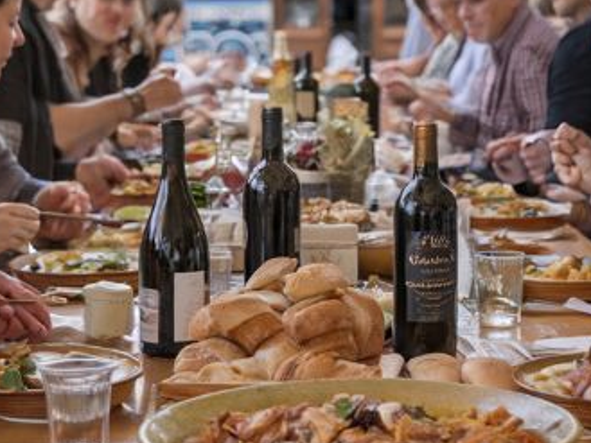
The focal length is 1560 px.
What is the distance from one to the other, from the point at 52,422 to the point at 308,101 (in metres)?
4.06

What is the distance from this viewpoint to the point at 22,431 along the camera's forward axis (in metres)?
2.09

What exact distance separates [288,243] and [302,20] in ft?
50.6

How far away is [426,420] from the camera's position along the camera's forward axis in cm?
193

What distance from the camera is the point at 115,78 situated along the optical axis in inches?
290

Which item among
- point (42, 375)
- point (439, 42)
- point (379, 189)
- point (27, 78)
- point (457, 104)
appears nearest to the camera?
point (42, 375)

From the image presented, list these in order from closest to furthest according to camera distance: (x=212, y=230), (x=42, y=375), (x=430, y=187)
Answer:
(x=42, y=375)
(x=430, y=187)
(x=212, y=230)

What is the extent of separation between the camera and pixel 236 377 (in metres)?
2.18

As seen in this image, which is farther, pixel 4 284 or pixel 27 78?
pixel 27 78

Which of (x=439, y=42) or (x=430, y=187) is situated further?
(x=439, y=42)

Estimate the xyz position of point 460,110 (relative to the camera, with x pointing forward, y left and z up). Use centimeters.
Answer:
(703, -74, 50)

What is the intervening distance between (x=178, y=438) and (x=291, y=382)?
22 centimetres

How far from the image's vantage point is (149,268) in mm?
2581

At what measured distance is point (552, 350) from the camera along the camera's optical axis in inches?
101

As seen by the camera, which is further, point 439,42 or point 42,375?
point 439,42

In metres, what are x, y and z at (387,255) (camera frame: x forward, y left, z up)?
(3.19, -0.19, -0.07)

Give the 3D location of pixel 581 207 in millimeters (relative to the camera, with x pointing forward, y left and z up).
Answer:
(4411, -807, 41)

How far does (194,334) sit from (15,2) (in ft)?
6.12

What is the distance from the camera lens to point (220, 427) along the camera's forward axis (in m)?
1.90

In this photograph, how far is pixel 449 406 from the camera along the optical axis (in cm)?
200

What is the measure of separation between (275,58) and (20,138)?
3.88 ft

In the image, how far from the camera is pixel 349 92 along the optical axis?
21.5 ft

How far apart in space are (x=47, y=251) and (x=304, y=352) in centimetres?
143
